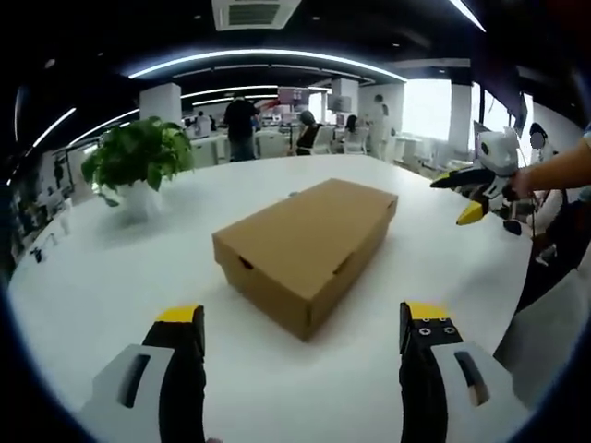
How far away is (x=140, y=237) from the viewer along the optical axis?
1.201 ft

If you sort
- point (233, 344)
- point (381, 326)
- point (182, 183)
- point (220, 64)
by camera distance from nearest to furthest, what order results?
point (233, 344) → point (381, 326) → point (182, 183) → point (220, 64)

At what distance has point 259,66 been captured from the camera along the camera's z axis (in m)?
3.98

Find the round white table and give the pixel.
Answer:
(111,268)

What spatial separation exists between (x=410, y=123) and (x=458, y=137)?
4.923ft

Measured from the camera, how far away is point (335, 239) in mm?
225

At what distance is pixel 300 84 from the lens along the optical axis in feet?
18.45

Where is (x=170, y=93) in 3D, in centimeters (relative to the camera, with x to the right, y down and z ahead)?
(-349.8, -335.0, 345.3)

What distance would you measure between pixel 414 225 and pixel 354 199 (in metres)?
0.21

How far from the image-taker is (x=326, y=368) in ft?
0.54

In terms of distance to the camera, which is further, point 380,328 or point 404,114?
point 404,114

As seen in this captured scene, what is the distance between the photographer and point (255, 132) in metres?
2.88

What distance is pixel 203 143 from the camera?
2575mm

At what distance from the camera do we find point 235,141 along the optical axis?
255.9 centimetres

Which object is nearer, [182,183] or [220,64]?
[182,183]

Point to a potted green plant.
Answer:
[134,161]

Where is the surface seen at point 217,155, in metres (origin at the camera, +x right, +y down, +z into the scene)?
(-1.467, -1.116, 3.020)

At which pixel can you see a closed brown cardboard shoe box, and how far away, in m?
(305,245), 0.216 m

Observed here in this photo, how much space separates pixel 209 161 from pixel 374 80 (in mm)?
5657

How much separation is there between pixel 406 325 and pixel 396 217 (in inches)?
16.83
